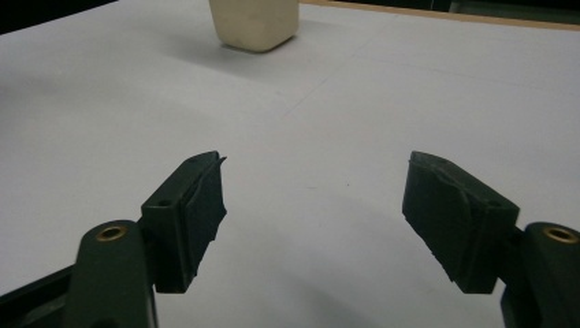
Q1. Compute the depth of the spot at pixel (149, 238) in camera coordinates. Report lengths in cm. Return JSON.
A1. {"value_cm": 6.9}

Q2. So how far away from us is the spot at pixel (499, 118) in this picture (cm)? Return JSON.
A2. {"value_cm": 21.4}

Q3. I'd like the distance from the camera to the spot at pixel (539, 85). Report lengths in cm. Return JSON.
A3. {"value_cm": 24.1}

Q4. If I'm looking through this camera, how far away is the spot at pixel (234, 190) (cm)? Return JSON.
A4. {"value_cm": 18.1}

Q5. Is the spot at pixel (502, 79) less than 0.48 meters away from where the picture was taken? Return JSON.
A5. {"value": true}

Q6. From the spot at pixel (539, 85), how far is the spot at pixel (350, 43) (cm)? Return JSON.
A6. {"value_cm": 17.9}

